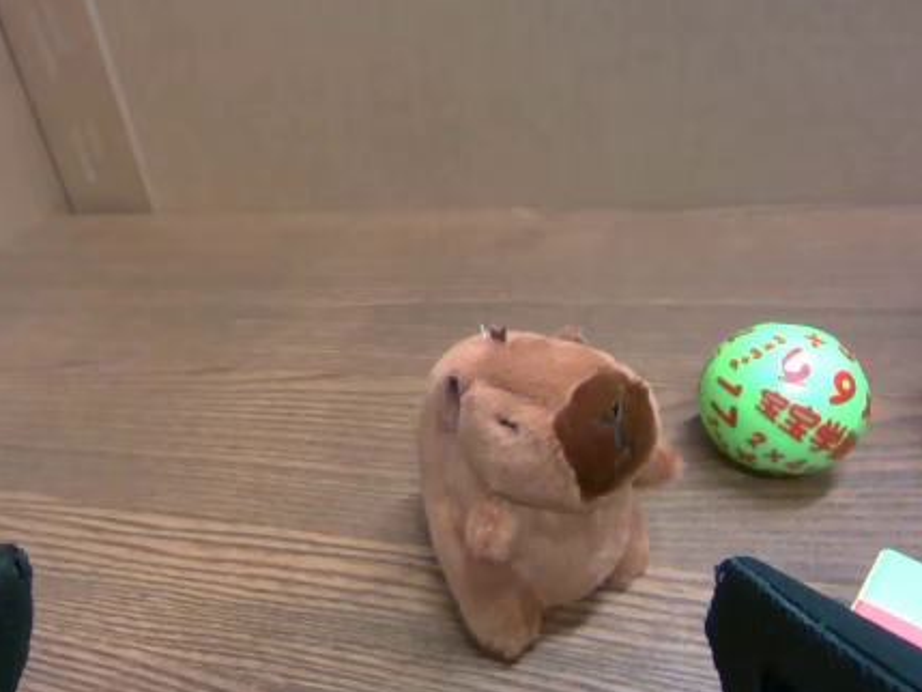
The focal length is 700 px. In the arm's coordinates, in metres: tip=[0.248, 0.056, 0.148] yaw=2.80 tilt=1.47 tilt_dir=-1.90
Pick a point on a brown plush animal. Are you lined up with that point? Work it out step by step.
Brown plush animal: pixel (544, 480)
Where the gripper would land if lowered vertically: below the picture
Error right in the picture: about 0.045 m
Error up in the picture: about 0.095 m
Picture right, in the arm's axes = (cos(yaw), sin(yaw)) = (cos(2.80), sin(2.80)) = (-0.942, 0.335)
Picture up, in the arm's axes = (-sin(yaw), cos(yaw)) = (-0.335, -0.942)
Move = error right * picture right + error up * picture up = 0.045 * (-0.942, 0.335) + 0.095 * (-0.335, -0.942) = (-0.074, -0.074) m
Goal = tip + move = (0.248, 0.056) + (-0.074, -0.074) = (0.174, -0.018) m
Distance to move = sqrt((-0.074)^2 + (-0.074)^2) = 0.105 m
Lined up (within 0.02 m)? 0.105 >= 0.02, so no
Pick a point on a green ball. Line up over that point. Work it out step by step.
Green ball: pixel (783, 400)
Where the gripper would land if lowered vertically: below the picture
Error right in the picture: about 0.152 m
Error up in the picture: about 0.159 m
Picture right, in the arm's axes = (cos(yaw), sin(yaw)) = (cos(2.80), sin(2.80)) = (-0.942, 0.335)
Picture up, in the arm's axes = (-sin(yaw), cos(yaw)) = (-0.335, -0.942)
Move = error right * picture right + error up * picture up = 0.152 * (-0.942, 0.335) + 0.159 * (-0.335, -0.942) = (-0.196, -0.099) m
Goal = tip + move = (0.248, 0.056) + (-0.196, -0.099) = (0.052, -0.043) m
Distance to move = sqrt((-0.196)^2 + (-0.099)^2) = 0.220 m
Lined up already (within 0.02 m)? 0.220 >= 0.02, so no
